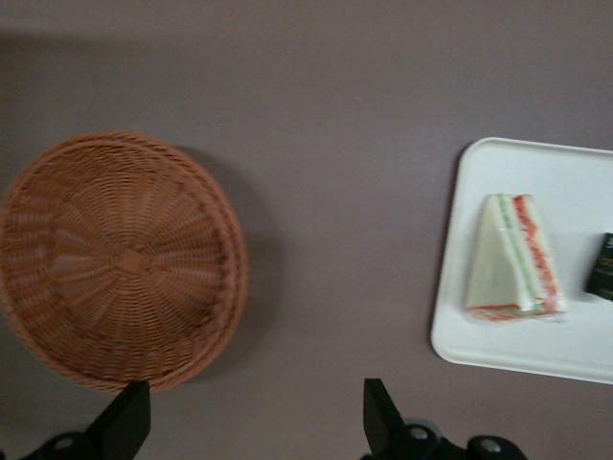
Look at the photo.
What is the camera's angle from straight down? 6°
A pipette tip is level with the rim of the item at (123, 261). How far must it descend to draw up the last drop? 0.04 m
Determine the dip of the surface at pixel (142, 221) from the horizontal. 2°
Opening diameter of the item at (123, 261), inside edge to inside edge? 0.27 m
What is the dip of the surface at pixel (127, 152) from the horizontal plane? 60°
